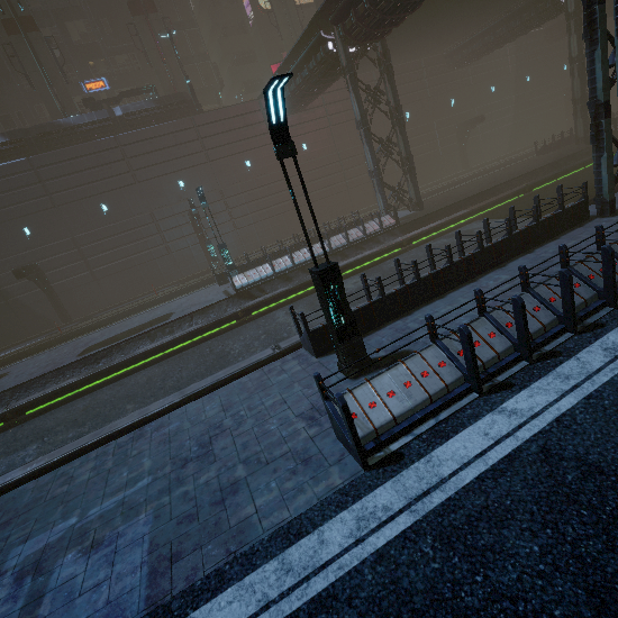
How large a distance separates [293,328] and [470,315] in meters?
7.73

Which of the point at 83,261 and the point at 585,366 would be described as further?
the point at 83,261

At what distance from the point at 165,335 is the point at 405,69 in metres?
35.0

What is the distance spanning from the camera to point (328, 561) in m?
4.27

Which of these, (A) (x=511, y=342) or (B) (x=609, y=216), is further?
(B) (x=609, y=216)

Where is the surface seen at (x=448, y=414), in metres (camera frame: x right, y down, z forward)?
(2.27, 1.70, 5.73)

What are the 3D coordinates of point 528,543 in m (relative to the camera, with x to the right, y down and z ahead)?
(2.30, 2.45, 3.68)

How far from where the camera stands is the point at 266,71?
42191mm

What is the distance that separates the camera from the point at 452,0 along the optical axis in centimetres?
2319

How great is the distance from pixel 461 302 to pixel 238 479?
6.84m

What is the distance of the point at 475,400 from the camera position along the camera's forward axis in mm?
5851

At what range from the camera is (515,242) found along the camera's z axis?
1092cm

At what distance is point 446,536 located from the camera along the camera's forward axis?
404 cm

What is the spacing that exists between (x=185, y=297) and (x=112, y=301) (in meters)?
11.5

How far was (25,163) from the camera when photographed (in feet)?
87.6

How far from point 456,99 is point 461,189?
18.0m

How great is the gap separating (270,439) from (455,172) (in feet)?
138

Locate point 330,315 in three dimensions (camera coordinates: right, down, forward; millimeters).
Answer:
(476, 129, 7542)

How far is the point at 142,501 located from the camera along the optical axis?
6409mm

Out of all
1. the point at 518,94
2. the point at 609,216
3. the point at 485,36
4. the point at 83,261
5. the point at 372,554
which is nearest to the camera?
the point at 372,554

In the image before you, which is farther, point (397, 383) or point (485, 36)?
point (485, 36)

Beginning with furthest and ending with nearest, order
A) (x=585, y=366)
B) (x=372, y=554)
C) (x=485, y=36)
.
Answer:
(x=485, y=36) → (x=585, y=366) → (x=372, y=554)

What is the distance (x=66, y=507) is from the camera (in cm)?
701
